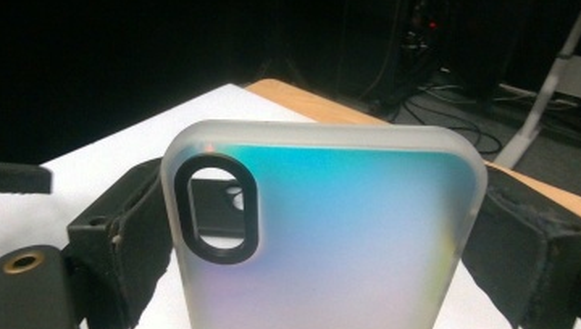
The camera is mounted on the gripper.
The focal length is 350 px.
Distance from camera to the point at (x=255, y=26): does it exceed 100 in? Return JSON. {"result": false}
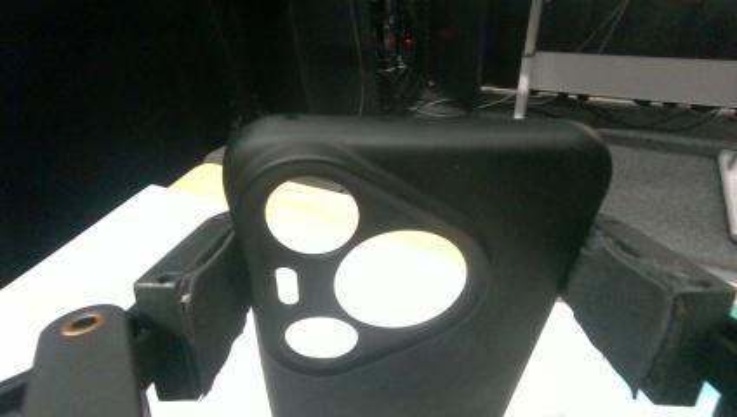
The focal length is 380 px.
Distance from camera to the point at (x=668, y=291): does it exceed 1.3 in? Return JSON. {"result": true}
